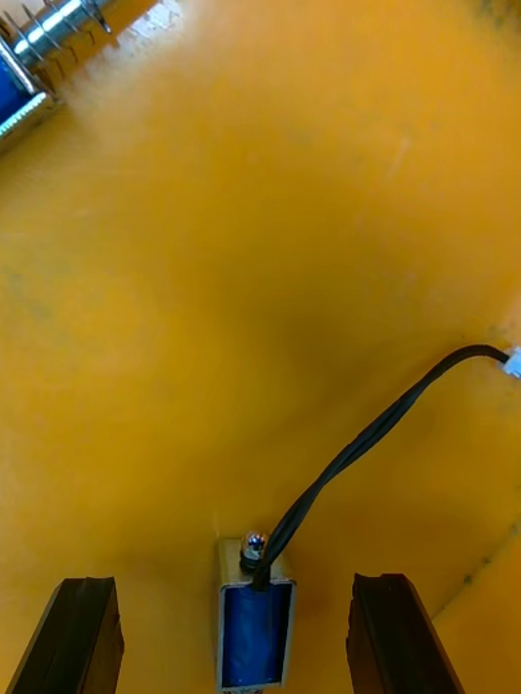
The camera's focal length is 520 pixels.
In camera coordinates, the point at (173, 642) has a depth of 5 in.
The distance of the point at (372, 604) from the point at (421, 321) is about 2 in.
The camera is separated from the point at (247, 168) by 4 in.
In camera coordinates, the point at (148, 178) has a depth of 3 in.
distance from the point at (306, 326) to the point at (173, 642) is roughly 3 in
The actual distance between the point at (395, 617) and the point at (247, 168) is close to 3 in.
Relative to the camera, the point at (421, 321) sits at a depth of 4 in.
